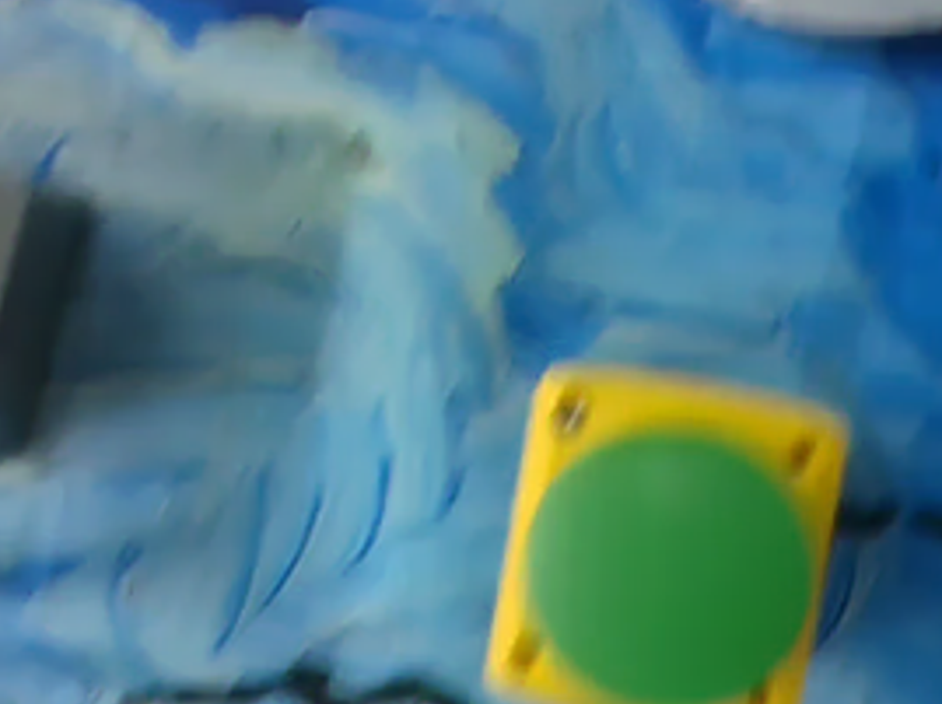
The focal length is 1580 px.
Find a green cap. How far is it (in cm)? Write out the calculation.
Position in the image: (667, 558)
Endpoints: (527, 570), (810, 570)
Span in the image = 810 - 527 = 283 px
Physical span ~ 5.9 cm
Distance = focal length * physical span / span in the image = 1580 * 5.9 / 283 = 32.9 cm
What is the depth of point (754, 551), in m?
0.325
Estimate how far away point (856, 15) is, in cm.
40.2
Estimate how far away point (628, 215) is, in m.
0.407
